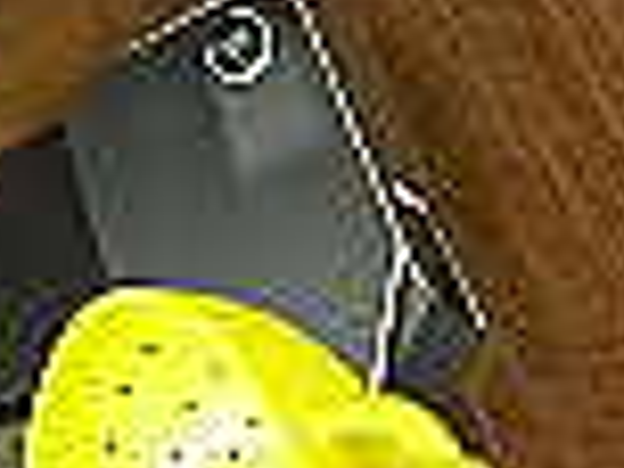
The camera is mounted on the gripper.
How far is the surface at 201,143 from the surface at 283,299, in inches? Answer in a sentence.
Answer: The Euclidean distance from the surface at 201,143 to the surface at 283,299 measures 5.2 in.
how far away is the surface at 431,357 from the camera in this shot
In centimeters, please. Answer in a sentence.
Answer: The distance between the lens and the surface at 431,357 is 52.6 cm.
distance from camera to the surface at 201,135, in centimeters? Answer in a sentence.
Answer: The camera is separated from the surface at 201,135 by 55.4 cm.
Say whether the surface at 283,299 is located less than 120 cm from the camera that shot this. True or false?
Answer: true
